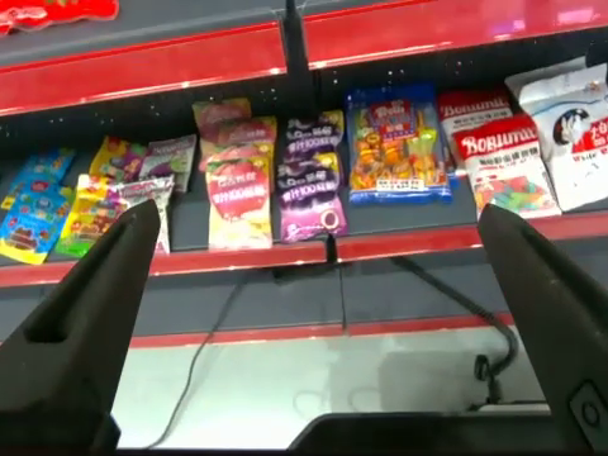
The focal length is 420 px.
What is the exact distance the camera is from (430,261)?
104.3 centimetres

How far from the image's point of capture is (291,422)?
3.292ft

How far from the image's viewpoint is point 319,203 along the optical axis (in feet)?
2.27

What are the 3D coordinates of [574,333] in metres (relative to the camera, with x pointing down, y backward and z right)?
(0.022, -0.087, 0.056)

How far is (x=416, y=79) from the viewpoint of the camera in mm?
763

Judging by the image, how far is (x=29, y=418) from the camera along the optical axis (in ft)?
0.21

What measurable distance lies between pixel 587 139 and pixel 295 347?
0.76 meters

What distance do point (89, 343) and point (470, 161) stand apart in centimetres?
68.2

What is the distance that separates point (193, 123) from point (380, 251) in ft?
1.48

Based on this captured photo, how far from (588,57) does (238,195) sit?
66.2 centimetres

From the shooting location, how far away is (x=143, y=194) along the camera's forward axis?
75.9 centimetres

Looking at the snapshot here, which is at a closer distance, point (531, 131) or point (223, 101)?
point (531, 131)

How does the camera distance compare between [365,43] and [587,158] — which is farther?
[587,158]

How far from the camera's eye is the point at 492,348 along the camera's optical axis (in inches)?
39.81

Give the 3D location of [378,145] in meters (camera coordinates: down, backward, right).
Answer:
(-0.139, -0.704, 0.124)

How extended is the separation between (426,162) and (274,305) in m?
0.55

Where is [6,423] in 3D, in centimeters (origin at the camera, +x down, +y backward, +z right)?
(3.0, -6.2, -4.6)

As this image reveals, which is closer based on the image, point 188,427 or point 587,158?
point 587,158

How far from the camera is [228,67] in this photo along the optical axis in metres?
0.34

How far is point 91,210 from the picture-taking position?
2.475ft

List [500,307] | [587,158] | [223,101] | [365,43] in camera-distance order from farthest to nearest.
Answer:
[500,307] → [223,101] → [587,158] → [365,43]

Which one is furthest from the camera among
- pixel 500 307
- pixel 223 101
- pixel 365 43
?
pixel 500 307

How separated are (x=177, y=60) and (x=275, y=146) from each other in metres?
0.43
